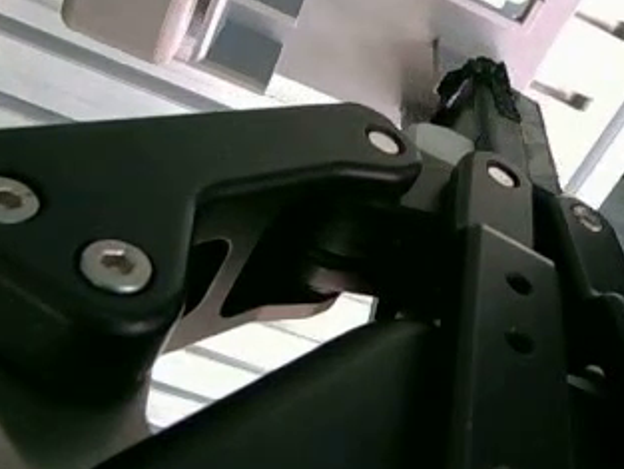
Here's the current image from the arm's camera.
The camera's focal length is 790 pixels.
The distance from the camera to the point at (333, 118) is 114 mm.
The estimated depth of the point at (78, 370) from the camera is 76 mm.
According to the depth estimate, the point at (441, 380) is 83 mm from the camera.
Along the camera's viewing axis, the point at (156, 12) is 202 mm out.
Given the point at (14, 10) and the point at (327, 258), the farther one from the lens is the point at (14, 10).
